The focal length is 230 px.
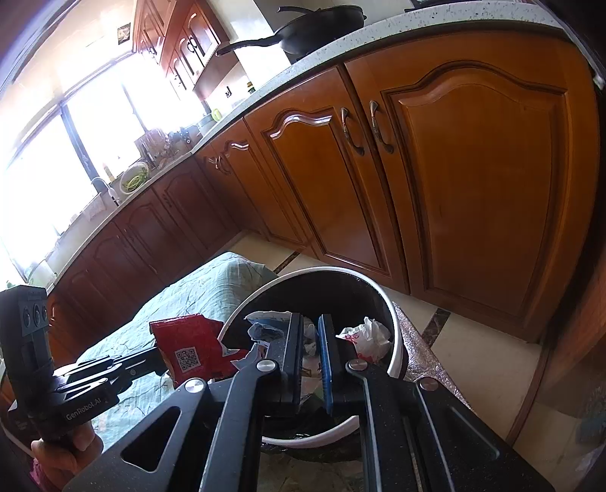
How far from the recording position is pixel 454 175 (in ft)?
1.14

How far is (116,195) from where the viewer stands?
1.36 metres

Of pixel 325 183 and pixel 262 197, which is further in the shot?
pixel 262 197

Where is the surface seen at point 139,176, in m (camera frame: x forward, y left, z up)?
(1.436, 1.356, 0.673)

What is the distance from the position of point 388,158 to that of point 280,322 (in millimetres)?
429

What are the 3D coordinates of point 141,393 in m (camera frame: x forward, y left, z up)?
(0.268, 0.279, -0.223)

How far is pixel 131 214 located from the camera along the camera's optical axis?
1.20 metres

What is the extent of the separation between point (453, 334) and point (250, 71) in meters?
1.41

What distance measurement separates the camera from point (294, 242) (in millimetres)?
1135

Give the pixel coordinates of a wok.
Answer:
[321, 23]

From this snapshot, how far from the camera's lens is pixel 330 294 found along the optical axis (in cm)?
28.8

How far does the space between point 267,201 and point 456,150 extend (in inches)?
33.07

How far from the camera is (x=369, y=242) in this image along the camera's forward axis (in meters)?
0.69

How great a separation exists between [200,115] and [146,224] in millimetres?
1290

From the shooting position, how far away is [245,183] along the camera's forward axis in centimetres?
106.7

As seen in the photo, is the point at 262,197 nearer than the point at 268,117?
No

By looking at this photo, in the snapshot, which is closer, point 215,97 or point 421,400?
point 421,400

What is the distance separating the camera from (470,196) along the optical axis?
0.35 m
